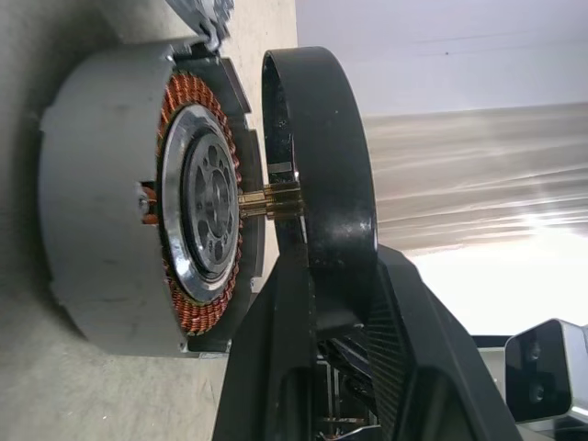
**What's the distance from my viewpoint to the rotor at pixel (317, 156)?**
7.3 centimeters

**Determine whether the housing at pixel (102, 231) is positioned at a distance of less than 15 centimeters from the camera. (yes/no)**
yes

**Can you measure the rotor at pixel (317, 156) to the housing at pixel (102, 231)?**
4.3 centimeters

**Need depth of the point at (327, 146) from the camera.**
7.4 centimeters

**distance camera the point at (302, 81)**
8.1 centimeters

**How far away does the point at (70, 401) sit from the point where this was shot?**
7.4 centimeters

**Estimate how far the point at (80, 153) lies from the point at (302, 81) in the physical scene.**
4.8 centimeters

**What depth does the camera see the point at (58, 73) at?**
7.4 centimeters

